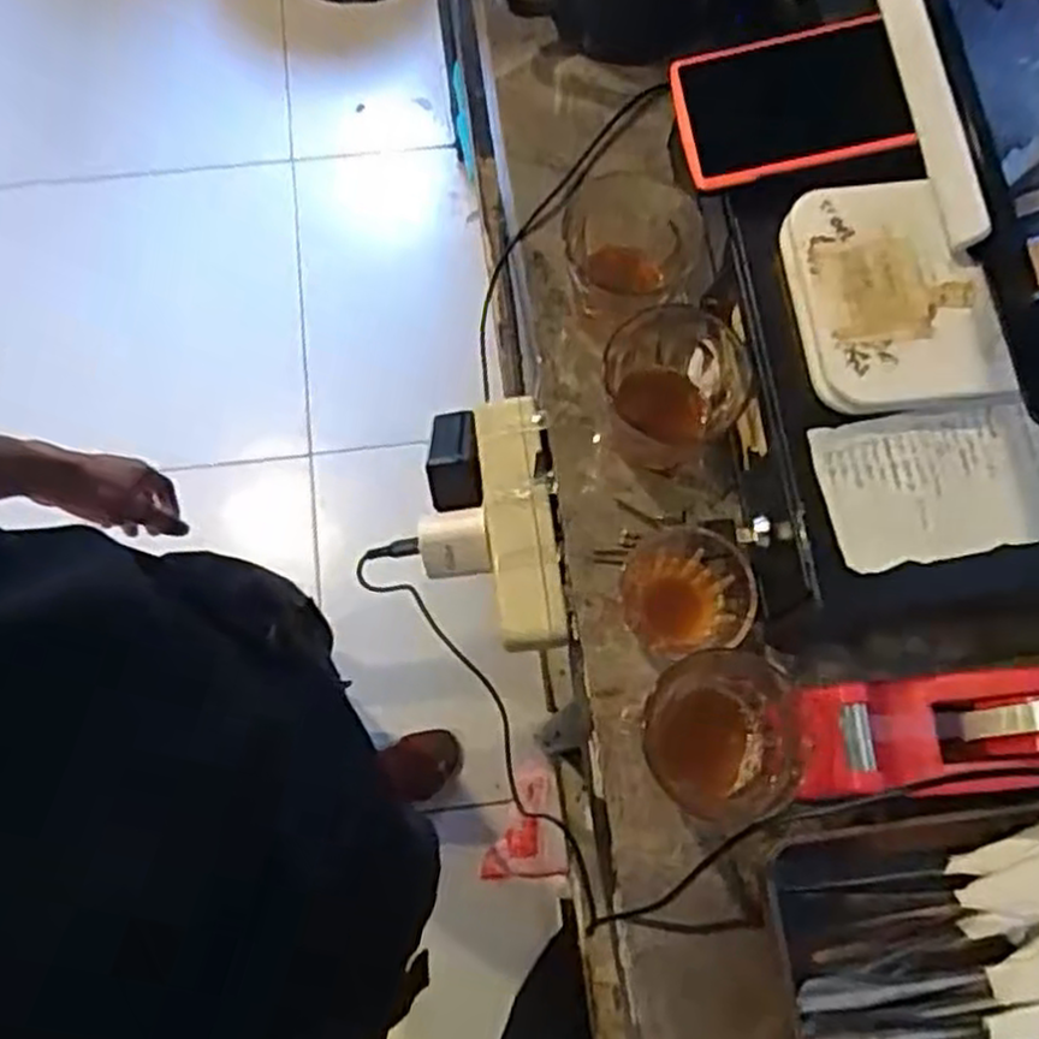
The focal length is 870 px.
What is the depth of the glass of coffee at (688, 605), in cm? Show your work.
Edge pixels: (618, 596), (758, 596)
Physical span ≈ 7.5 cm
Span in the image = 758 − 618 = 140 px
Depth = focal length × physical span / span in the image = 870 × 7.5 / 140 = 46.6 cm
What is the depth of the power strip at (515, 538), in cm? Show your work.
Edge pixels: (503, 399), (535, 649)
Physical span ≈ 15.6 cm
Span in the image = √((535 − 503)² + (649 − 399)²) = 252 px
Depth = focal length × physical span / span in the image = 870 × 15.6 / 252 = 53.9 cm
